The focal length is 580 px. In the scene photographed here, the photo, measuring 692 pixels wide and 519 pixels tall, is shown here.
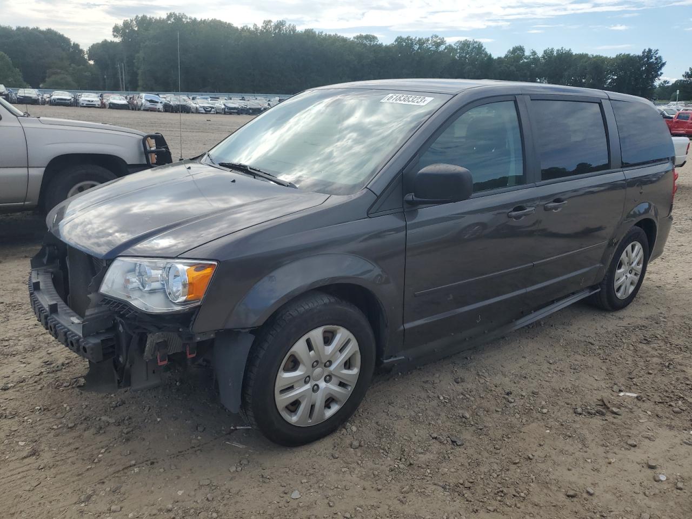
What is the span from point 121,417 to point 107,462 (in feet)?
1.30

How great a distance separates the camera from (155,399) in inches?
131

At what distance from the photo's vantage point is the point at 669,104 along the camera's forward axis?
223 ft

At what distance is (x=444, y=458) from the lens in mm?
2936

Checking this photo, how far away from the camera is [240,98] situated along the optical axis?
66938 millimetres

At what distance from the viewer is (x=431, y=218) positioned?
319 cm

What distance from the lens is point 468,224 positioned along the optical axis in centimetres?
338

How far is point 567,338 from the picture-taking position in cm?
452

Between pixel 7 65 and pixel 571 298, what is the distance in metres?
73.4

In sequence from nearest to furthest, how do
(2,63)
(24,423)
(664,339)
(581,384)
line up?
(24,423)
(581,384)
(664,339)
(2,63)

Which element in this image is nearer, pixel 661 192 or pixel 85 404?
pixel 85 404

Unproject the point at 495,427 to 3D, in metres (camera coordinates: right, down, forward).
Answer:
(0.84, 0.94, 3.24)

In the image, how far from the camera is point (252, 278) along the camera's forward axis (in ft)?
8.46

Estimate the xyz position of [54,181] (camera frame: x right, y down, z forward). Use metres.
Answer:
(-3.07, -0.82, 6.11)

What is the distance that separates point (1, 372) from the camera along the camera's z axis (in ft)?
11.6

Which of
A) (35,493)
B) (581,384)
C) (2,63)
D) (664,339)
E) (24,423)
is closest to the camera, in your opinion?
(35,493)

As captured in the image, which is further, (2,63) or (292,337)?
(2,63)

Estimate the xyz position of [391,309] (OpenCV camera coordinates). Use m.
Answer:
(0.24, 0.27, 3.10)

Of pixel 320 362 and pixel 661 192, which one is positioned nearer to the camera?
pixel 320 362

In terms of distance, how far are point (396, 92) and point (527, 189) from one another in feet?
3.44

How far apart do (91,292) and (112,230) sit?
0.33m

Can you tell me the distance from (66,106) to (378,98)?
2097 inches

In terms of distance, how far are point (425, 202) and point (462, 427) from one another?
4.16 ft
